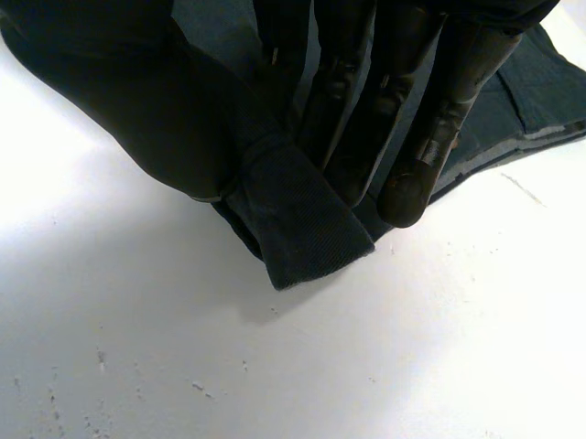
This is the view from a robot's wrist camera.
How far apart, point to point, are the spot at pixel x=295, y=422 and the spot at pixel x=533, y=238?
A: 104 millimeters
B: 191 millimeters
B
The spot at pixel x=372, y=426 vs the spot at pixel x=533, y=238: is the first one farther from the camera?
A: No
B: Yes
A
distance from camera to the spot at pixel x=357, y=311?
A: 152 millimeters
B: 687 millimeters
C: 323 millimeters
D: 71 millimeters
A
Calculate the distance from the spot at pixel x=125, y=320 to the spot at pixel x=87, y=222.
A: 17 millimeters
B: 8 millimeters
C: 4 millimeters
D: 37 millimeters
D
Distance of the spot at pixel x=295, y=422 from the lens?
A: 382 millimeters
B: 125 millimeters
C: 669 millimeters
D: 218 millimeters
B
